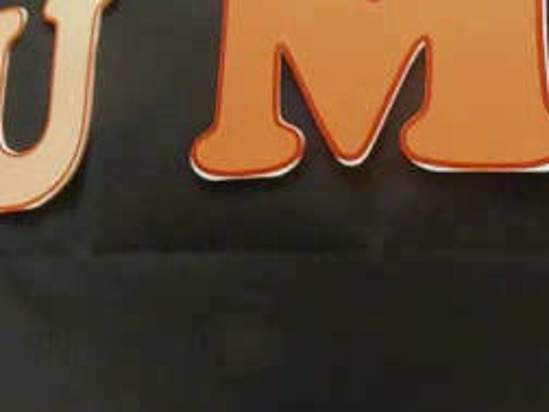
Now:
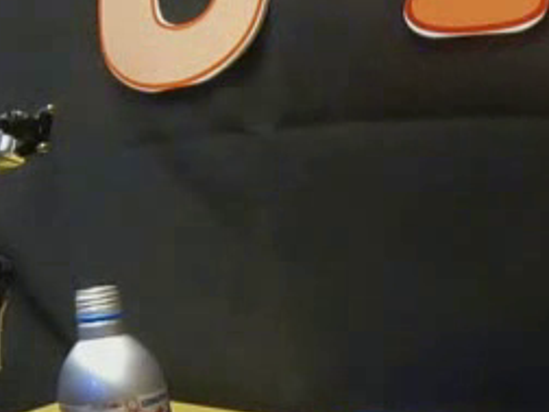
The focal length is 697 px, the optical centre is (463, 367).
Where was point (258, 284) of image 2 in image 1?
[76, 388]
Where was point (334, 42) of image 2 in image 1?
[140, 175]
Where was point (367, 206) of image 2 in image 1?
[160, 322]
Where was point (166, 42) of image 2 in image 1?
[7, 167]
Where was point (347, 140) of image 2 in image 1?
[145, 265]
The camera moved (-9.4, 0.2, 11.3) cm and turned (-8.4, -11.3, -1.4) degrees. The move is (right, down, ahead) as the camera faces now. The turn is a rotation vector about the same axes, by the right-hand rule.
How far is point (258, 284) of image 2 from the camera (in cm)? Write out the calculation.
In image 1: (76, 388)
Lens distortion: too large to triangulate
Estimated depth ≈ 70.8 cm
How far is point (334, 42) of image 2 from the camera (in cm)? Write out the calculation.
In image 1: (140, 175)
Lens distortion: too large to triangulate
Estimated depth ≈ 58.6 cm
